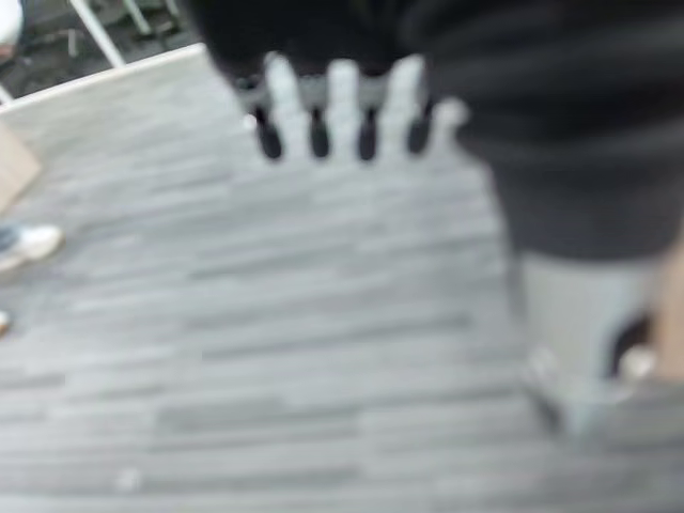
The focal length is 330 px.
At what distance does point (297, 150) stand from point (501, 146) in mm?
921

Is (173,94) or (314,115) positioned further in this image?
(173,94)

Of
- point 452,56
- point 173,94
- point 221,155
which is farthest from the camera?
point 173,94

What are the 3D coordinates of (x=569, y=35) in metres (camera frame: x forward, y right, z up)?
(0.094, 0.062, 0.068)

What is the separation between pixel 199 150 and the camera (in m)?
1.07

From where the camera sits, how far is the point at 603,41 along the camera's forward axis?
0.09 meters

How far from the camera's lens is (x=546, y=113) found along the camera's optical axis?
0.11 meters

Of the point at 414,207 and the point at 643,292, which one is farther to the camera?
the point at 414,207

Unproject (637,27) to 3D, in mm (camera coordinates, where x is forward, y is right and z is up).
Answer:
(88, 77, 67)

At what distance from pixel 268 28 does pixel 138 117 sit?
1.54 m

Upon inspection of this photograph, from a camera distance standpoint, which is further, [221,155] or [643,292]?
[221,155]

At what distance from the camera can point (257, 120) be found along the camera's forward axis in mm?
186

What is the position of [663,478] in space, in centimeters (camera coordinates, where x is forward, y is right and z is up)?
(35.1, 33.4, -21.5)

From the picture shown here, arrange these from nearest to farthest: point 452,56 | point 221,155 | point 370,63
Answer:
point 452,56 < point 370,63 < point 221,155

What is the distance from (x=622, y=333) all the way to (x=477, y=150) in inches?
4.88

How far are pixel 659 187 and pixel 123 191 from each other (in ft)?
3.97

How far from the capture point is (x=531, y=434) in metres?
0.41

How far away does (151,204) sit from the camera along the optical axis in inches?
37.04

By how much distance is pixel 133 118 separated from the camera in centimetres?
134.2

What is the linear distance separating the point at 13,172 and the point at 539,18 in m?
1.58

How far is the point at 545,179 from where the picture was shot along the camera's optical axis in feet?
0.41

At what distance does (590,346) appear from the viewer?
0.18 metres

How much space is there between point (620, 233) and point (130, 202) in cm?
112.8
